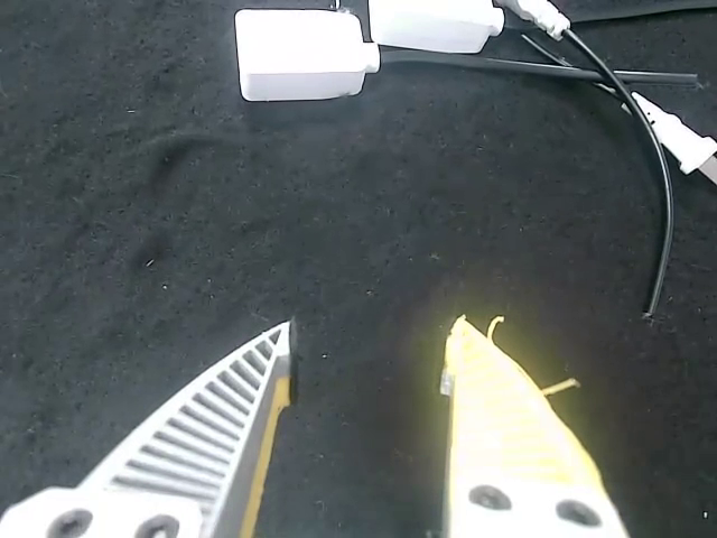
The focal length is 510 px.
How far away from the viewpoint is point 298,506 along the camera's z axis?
0.543 ft

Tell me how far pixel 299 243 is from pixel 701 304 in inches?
6.08

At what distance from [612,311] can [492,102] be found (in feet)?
0.313

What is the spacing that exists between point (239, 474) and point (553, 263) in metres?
0.152

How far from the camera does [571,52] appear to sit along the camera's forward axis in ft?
0.708

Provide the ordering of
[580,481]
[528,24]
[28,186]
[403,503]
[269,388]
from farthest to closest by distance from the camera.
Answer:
[528,24]
[28,186]
[403,503]
[269,388]
[580,481]

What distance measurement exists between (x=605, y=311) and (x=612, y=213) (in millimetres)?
40

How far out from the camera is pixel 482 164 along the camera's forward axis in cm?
20.5

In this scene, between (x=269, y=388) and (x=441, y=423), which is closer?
(x=269, y=388)

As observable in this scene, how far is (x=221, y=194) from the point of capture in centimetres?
19.4

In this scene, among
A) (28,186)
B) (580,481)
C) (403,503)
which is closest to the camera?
(580,481)

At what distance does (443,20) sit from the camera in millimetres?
201

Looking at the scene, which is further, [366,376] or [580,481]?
[366,376]

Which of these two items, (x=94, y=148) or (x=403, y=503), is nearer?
(x=403, y=503)

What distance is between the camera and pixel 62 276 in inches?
7.15

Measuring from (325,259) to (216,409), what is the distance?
0.100 m

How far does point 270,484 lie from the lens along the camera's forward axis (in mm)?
167

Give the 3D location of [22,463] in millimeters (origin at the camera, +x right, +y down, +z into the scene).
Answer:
(-104, 65, 164)

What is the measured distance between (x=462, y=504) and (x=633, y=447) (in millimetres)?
137

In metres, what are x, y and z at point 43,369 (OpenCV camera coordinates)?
(-0.102, 0.037, 0.173)

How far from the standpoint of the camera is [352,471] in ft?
0.556

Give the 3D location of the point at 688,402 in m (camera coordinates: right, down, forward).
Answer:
(0.123, 0.051, 0.183)

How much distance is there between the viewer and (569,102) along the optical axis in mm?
216
